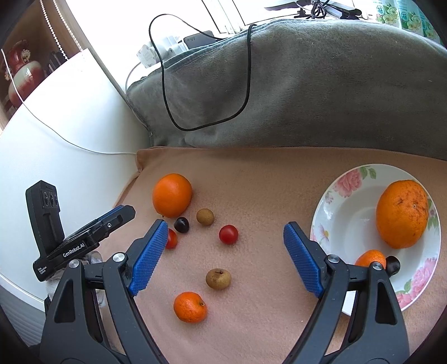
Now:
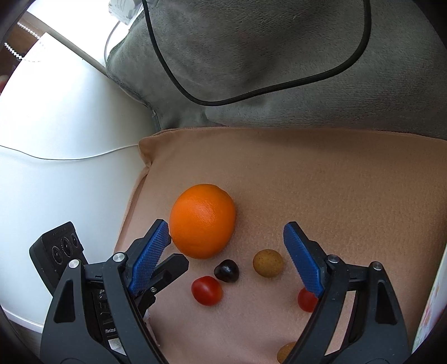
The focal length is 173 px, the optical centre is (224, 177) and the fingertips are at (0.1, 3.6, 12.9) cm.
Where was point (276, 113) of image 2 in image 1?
[220, 139]
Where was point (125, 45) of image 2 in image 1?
[144, 84]
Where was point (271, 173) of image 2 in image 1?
[214, 173]
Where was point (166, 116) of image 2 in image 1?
[159, 137]
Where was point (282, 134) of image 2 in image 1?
[224, 152]
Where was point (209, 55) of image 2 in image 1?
[189, 104]
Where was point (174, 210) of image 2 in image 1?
[154, 188]
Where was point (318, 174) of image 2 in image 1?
[240, 172]
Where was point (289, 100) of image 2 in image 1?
[225, 132]
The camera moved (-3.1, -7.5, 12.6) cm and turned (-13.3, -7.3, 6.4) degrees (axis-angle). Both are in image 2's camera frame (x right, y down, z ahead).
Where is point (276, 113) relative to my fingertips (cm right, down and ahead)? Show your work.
Match in image 1: (220, 139)
Lens distortion: too large to triangulate
Estimated depth ≈ 15.2 cm
Right of the camera ≈ 5.0 cm
Down from the camera ≈ -6.1 cm
Offset = (right, down, depth) − fingertips = (5.0, -6.1, 15.2) − (0.1, 3.6, 12.9) = (4.9, -9.7, 2.3) cm
Would the fingertips close on that exact spot? no
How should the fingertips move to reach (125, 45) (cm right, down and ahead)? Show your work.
Match in image 1: (144, 84)
Lens distortion: too large to triangulate
Estimated depth ≈ 14.7 cm
Right of the camera ≈ -13.0 cm
Down from the camera ≈ -17.3 cm
Offset = (right, down, depth) − fingertips = (-13.0, -17.3, 14.7) − (0.1, 3.6, 12.9) = (-13.1, -20.9, 1.8) cm
Would the fingertips close on that exact spot? no
